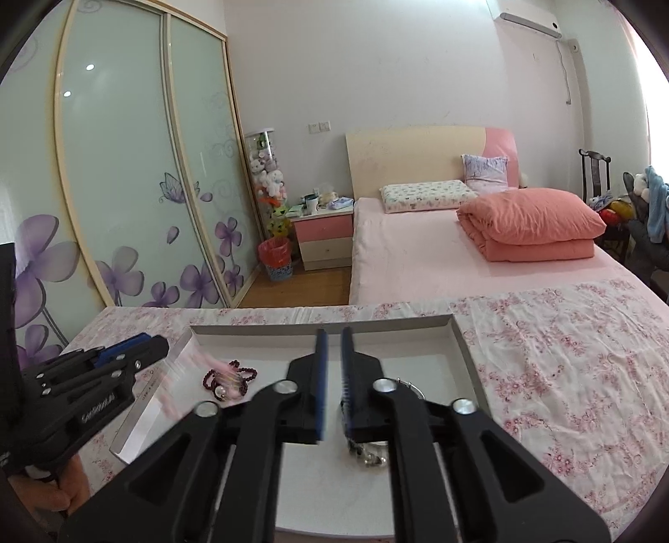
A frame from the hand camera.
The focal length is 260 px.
I'd like the distance from the camera to pixel 268,176. (Unit: centimetres) Answer: 191
I'd like the distance from the camera to pixel 300,283. (Unit: centimetres) Answer: 194
I'd like the distance from the camera to pixel 307,186. (Unit: centimetres) Answer: 213
I'd like the distance from the camera to pixel 371,155. (Unit: centimetres) Answer: 189
I'd like the distance from the camera to pixel 247,151. (Unit: centimetres) Answer: 191
I'd like the distance from the camera to pixel 455,308. (Unit: centimetres) Answer: 31
Pixel 202,162 from pixel 247,151, distance (centimetres)? Answer: 56
